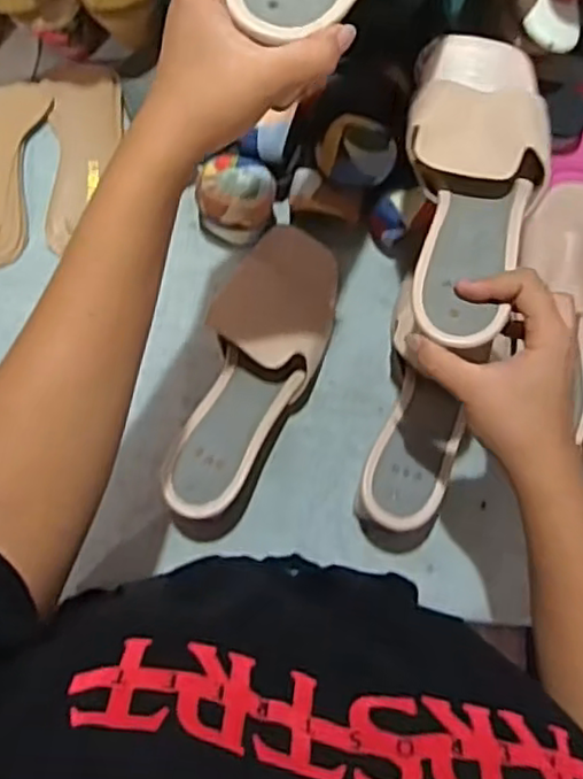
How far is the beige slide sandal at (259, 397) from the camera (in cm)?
58.1
